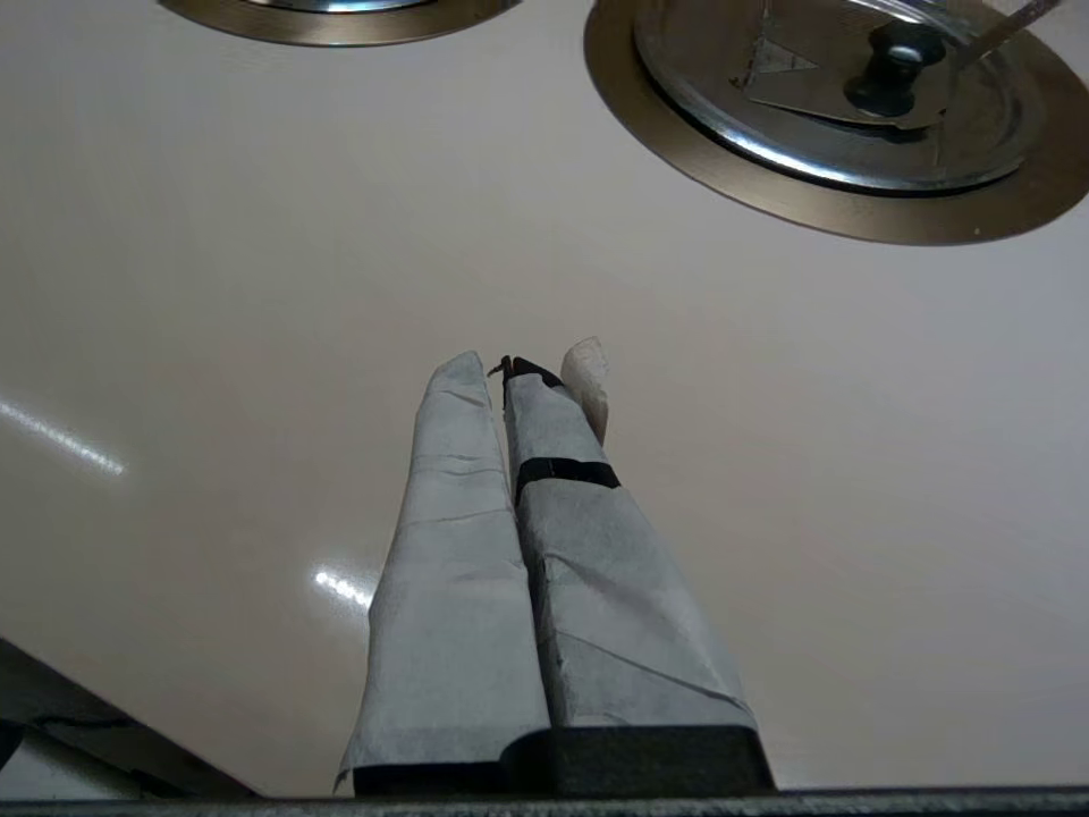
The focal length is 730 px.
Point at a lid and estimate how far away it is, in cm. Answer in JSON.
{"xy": [828, 83], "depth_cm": 40.9}
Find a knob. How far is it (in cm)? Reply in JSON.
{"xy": [909, 47], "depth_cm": 39.8}
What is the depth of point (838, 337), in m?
0.312
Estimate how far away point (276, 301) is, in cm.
31.9
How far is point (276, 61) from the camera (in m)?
0.418
